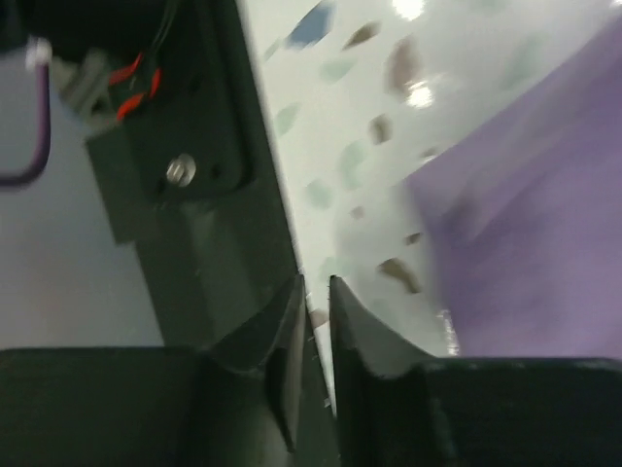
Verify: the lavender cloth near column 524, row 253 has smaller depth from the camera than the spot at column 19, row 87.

Yes.

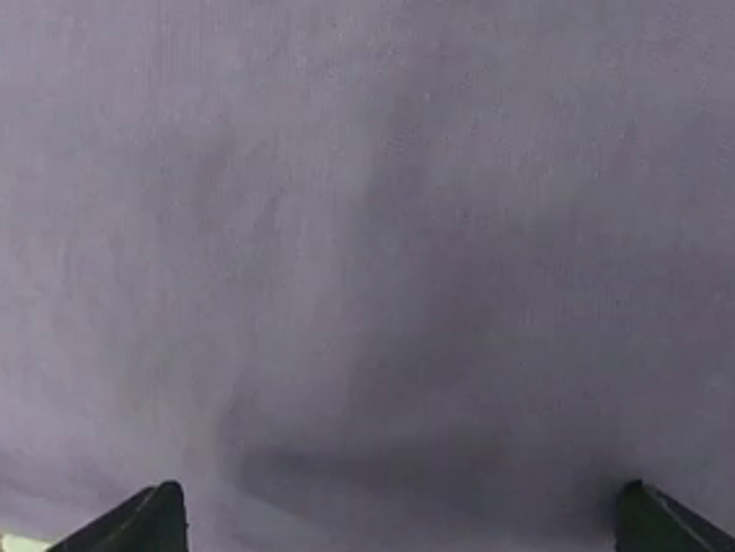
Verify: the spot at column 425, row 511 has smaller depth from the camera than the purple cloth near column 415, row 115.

No.

